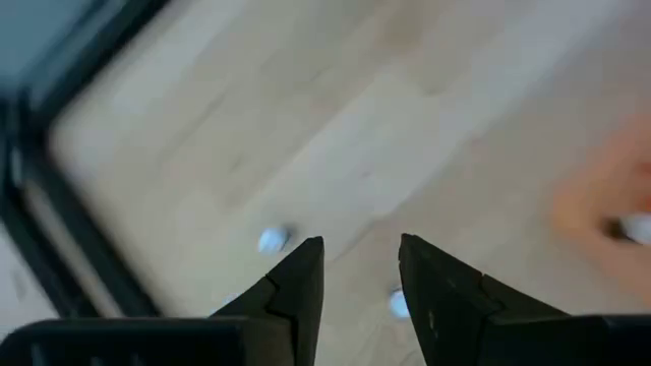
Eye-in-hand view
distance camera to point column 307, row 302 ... 2.9 inches
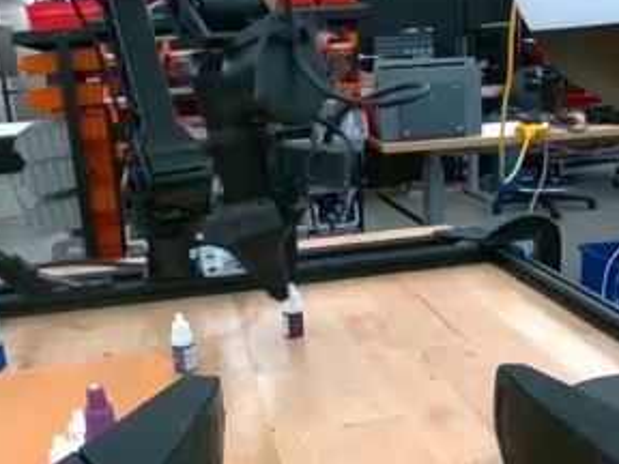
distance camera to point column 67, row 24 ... 94.9 inches
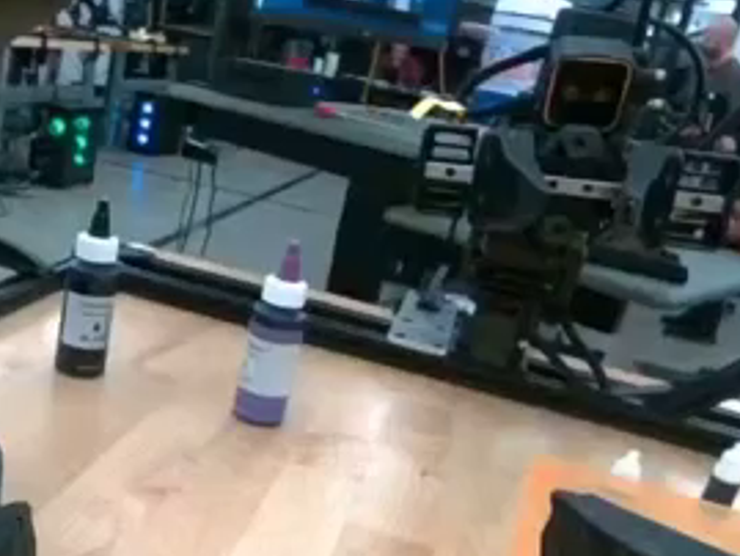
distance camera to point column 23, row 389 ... 21.1 inches
